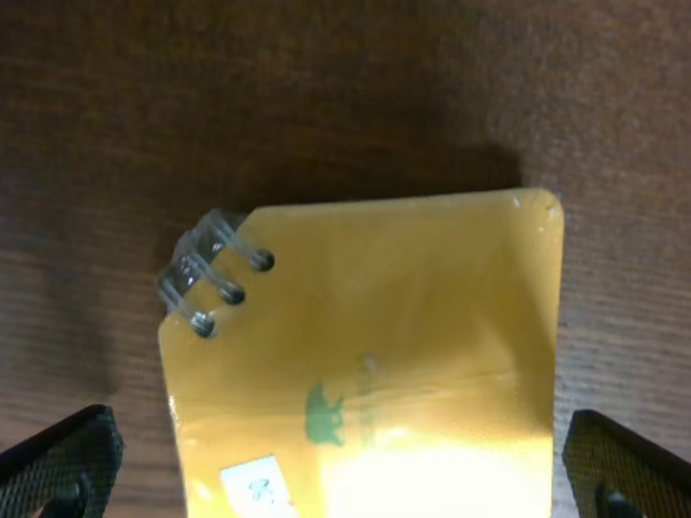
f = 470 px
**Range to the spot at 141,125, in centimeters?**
Roughly 9.4 cm

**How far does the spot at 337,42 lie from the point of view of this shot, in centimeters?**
Roughly 9.3 cm

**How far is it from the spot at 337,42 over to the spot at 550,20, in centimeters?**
Roughly 4.4 cm

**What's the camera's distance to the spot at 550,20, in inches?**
Roughly 3.7 in

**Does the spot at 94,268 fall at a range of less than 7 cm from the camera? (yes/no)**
No

